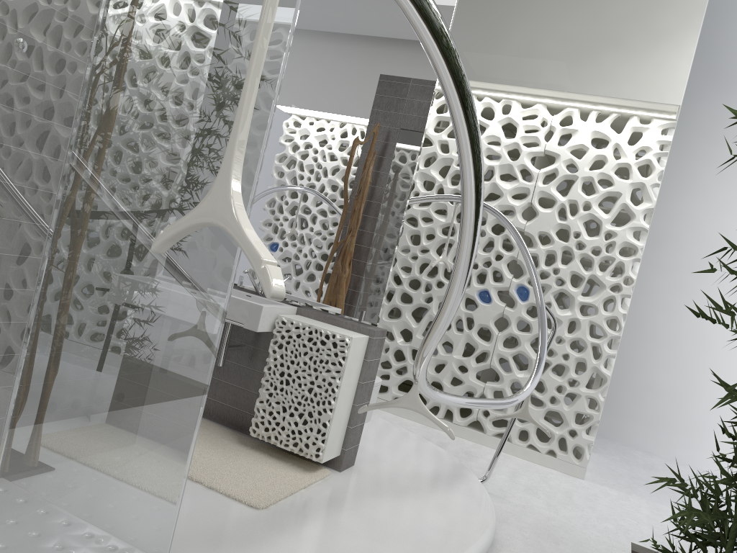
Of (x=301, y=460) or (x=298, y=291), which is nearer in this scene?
(x=301, y=460)

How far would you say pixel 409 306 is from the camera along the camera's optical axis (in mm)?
6086

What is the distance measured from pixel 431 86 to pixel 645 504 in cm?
375

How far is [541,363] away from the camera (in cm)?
406

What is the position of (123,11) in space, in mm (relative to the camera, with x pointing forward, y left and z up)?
(1568, 602, 650)

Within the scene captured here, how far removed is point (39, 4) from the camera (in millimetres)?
1603

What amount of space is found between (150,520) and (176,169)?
118 cm

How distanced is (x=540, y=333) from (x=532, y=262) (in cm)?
63

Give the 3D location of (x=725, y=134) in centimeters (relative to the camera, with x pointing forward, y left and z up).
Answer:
(720, -402, 160)

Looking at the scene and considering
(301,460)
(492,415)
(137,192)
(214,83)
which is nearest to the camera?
(137,192)

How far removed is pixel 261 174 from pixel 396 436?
2148 millimetres

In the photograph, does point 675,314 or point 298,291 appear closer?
point 298,291

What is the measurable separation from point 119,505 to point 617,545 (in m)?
3.29

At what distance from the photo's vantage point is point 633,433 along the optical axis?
7.35 metres

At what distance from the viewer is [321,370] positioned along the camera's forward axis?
11.4 feet

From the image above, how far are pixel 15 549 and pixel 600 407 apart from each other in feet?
15.5

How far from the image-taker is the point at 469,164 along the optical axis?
1539 millimetres

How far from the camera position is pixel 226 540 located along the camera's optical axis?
2580mm

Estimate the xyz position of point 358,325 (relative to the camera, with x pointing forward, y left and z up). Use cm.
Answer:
(371, 6, -28)

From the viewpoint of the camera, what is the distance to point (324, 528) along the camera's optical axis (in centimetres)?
291

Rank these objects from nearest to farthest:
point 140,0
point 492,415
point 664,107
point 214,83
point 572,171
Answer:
point 140,0 < point 214,83 < point 664,107 < point 492,415 < point 572,171

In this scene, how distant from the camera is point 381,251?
381cm

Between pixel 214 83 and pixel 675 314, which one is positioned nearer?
pixel 214 83
